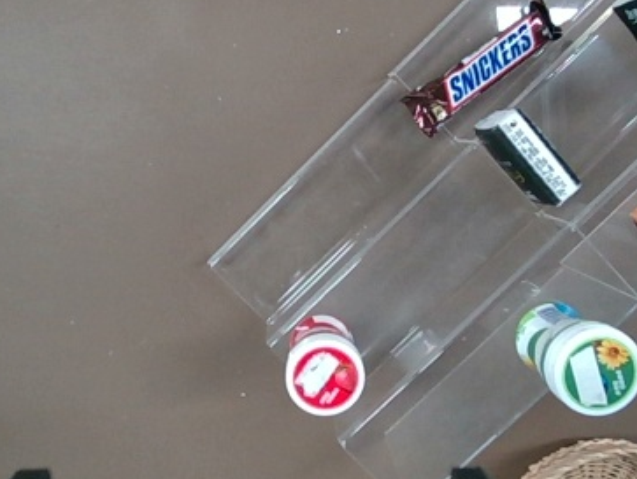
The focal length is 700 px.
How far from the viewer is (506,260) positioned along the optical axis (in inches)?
24.47

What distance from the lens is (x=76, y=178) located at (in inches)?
24.28

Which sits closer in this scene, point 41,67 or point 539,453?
point 41,67

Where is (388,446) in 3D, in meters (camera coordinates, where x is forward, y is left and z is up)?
(0.612, -0.061, -0.181)

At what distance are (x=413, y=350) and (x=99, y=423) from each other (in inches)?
11.66

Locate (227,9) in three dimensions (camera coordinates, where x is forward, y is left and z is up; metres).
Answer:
(0.602, 0.079, 0.200)

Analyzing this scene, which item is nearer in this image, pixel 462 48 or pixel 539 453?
pixel 462 48

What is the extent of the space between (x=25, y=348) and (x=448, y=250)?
1.296 ft

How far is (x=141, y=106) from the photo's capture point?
0.610m

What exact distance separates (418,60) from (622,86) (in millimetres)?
175

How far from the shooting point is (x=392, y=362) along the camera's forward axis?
24.50 inches

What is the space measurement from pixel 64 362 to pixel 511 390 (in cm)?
39.3

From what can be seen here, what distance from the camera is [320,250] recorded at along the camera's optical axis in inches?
24.63

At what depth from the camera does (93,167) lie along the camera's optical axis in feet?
2.020

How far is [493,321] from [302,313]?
16.6 cm

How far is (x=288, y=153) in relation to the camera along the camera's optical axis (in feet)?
2.024

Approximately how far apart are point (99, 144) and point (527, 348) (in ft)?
1.309

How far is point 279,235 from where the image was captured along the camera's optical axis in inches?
24.54

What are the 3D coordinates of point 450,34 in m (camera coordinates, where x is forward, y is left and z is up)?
(0.603, -0.113, 0.177)

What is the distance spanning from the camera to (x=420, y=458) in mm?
572
